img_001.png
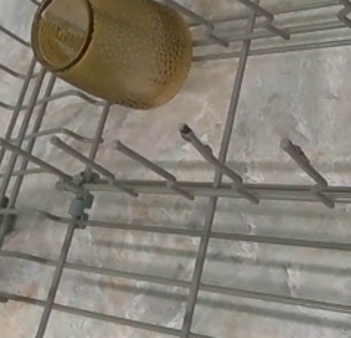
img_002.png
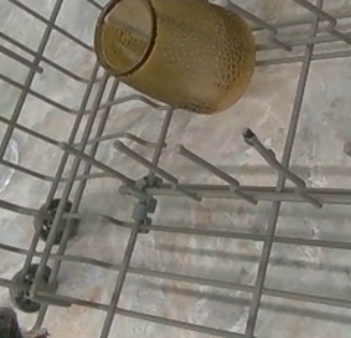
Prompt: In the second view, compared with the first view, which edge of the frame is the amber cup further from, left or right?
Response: left

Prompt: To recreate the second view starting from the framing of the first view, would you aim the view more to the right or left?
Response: left

